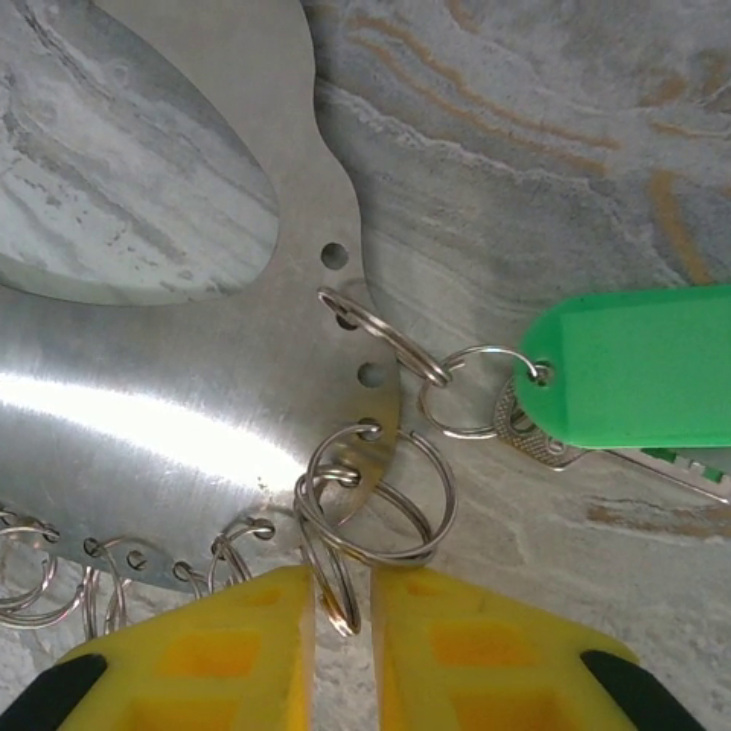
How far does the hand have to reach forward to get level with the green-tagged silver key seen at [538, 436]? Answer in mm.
9

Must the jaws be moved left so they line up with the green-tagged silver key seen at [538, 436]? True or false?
false

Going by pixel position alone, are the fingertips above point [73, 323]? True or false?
false

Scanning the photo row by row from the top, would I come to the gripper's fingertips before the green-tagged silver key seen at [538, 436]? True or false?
false

